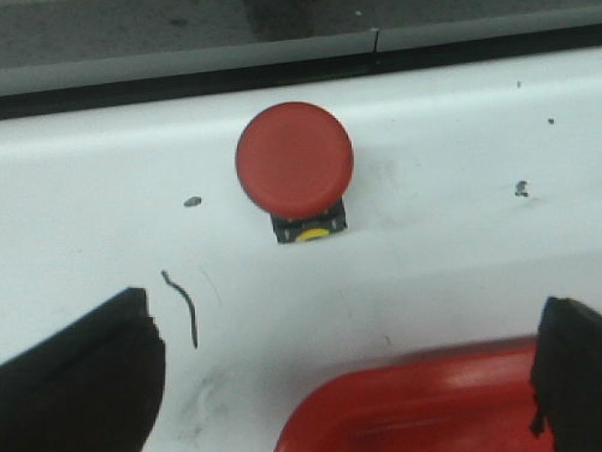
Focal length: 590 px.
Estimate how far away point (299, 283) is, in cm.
25.2
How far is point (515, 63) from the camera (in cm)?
28.4
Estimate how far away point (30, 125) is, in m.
0.268
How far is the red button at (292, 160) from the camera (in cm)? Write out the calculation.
Actual size: about 3.8 cm
Opposite edges: (236, 160), (353, 160)
Apparent size = 353 - 236 = 117 px
Depth = focal length * actual size / apparent size = 590 * 3.8 / 117 = 19.2 cm
